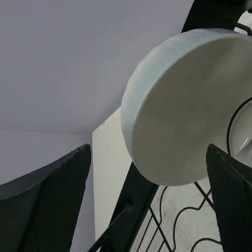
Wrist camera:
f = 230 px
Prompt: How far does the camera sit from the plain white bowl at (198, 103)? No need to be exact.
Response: Approx. 7 inches

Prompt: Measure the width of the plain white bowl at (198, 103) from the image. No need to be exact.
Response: Approx. 4 inches

